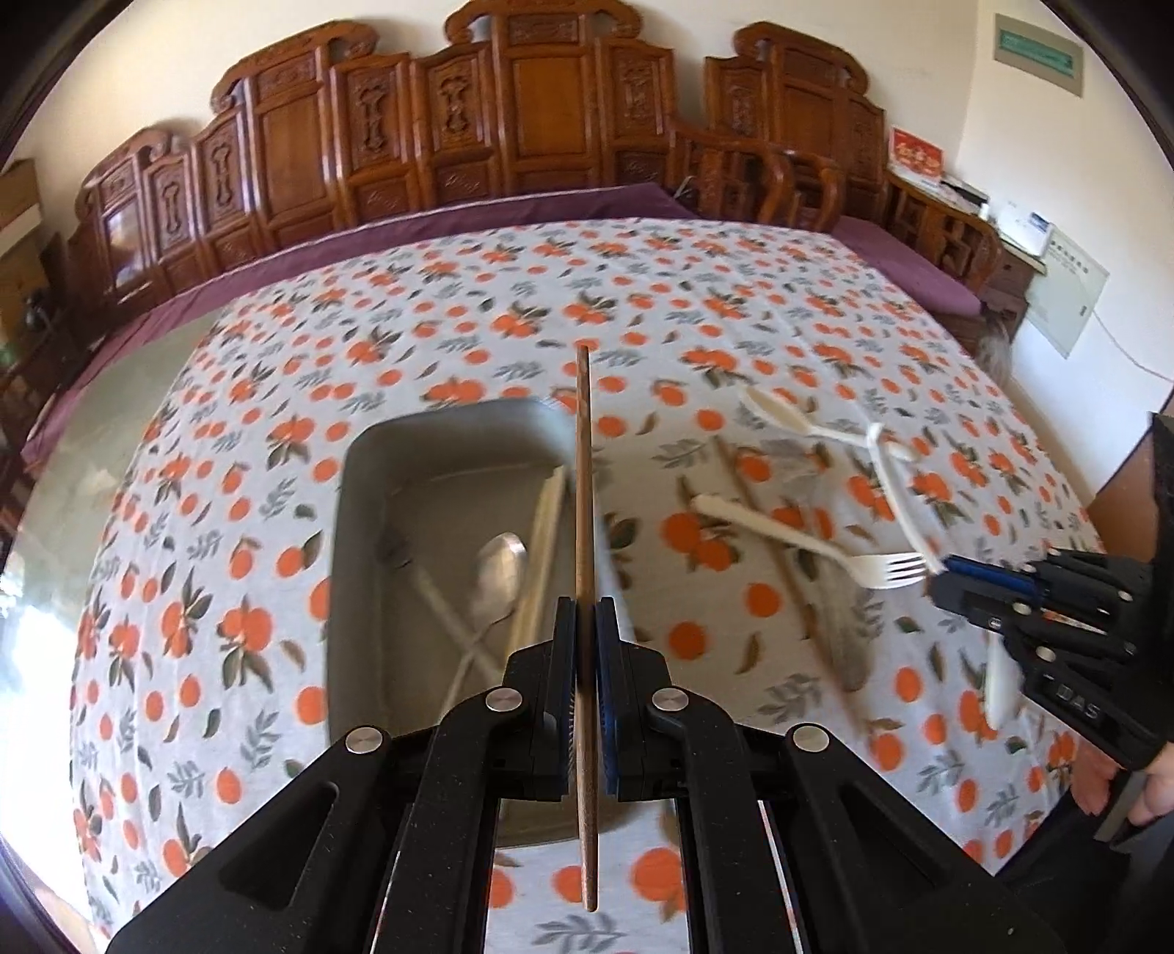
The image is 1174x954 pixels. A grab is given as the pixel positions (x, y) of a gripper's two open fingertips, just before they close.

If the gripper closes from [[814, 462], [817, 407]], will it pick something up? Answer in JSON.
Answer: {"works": false, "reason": "misses"}

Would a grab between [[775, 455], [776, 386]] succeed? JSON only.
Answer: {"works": true}

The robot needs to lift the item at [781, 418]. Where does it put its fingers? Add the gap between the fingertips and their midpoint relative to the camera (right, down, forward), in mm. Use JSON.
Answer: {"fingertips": [[768, 444], [773, 390]], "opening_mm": 62, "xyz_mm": [135, -61, 307]}

